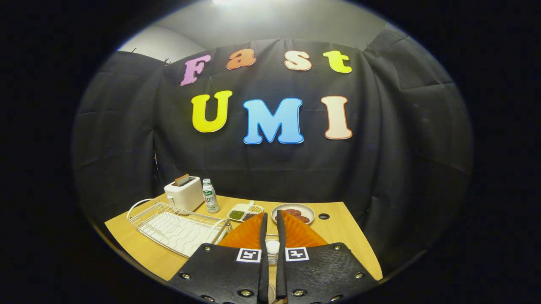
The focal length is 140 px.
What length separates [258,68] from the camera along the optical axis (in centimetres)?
71.6

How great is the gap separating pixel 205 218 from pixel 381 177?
997 millimetres

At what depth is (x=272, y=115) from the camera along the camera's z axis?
2.488ft

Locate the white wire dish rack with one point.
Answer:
(177,228)

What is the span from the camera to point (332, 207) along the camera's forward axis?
667 mm

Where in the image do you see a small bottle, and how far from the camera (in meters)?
(209, 195), 0.569 meters

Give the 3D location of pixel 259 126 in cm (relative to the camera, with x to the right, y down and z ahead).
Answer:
(-8.5, -20.8, 77.5)

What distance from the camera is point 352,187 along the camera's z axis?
0.75 meters

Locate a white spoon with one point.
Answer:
(272,246)

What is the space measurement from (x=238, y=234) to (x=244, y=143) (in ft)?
2.43

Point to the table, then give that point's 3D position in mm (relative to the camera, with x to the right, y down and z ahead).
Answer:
[351, 240], at (289, 359, 365)

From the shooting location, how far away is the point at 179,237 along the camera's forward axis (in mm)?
347

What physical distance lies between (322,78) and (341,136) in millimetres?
435

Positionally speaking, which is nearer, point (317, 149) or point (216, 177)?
point (317, 149)

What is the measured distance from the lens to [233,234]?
90 millimetres

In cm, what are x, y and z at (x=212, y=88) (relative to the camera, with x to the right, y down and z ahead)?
(-42.0, -54.1, 75.8)

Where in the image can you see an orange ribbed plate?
[249, 234]

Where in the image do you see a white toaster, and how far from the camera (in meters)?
(184, 193), 0.519 meters

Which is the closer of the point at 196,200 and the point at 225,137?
the point at 196,200

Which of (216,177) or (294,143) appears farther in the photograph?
(216,177)

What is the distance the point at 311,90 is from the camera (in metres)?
0.71

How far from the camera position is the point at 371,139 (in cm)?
68.0

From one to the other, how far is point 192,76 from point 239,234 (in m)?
1.19
